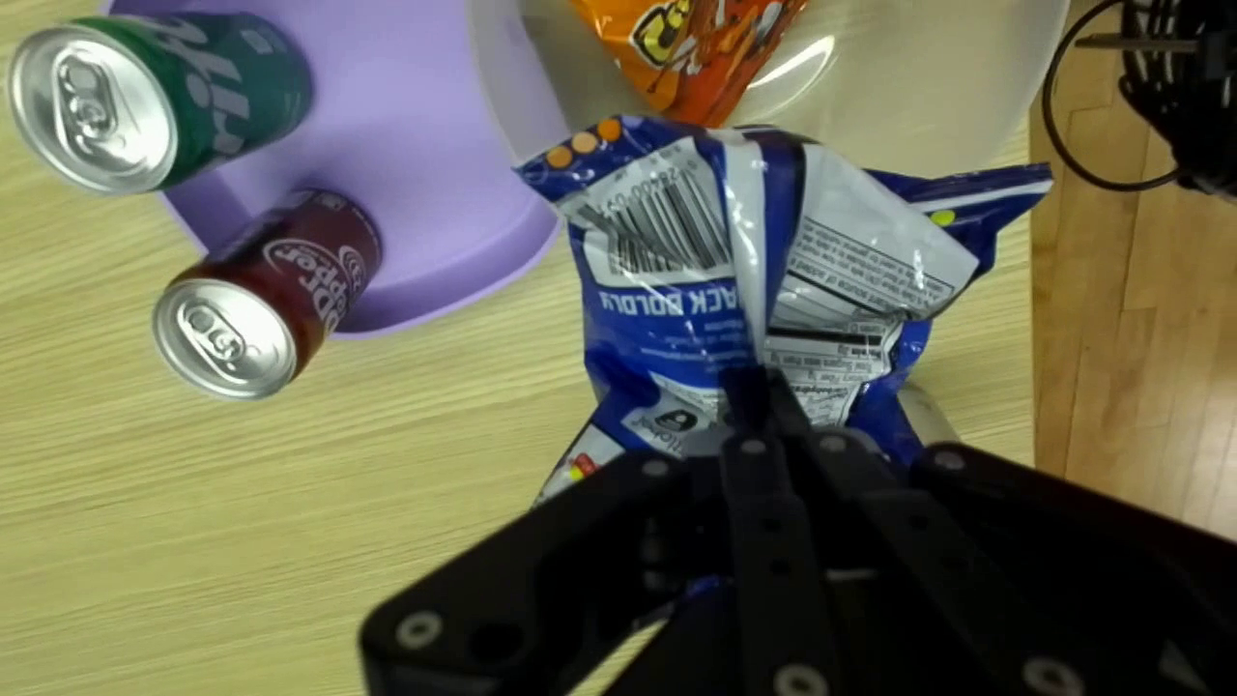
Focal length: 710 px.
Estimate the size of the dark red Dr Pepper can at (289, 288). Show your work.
Real size ≈ 10.9 cm
Endpoints: (176, 371), (373, 228)
Size in the image = √((373 − 176)² + (371 − 228)²) = 243 px
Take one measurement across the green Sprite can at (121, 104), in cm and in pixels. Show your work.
Real size ≈ 11.0 cm
Endpoints: (13, 109), (311, 96)
Size in the image = √((311 − 13)² + (109 − 96)²) = 298 px
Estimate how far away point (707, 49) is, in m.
0.281
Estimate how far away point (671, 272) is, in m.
0.153
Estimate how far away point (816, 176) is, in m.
0.146
